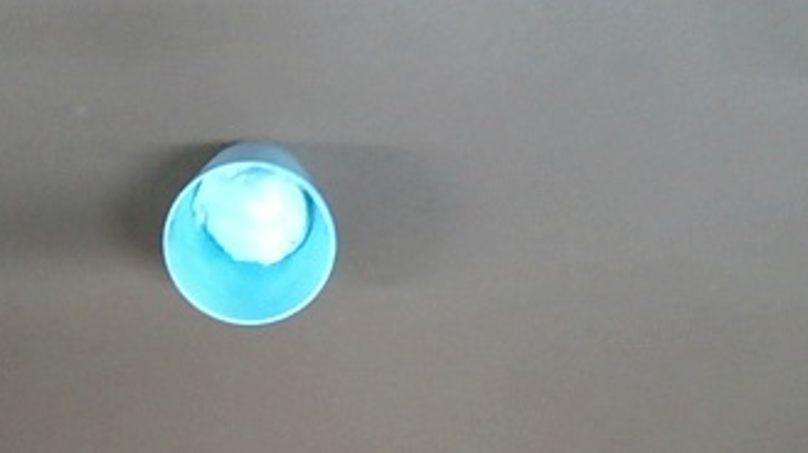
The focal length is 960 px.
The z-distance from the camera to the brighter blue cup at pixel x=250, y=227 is 486 millimeters.
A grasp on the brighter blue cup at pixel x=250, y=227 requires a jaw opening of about 83 millimeters.
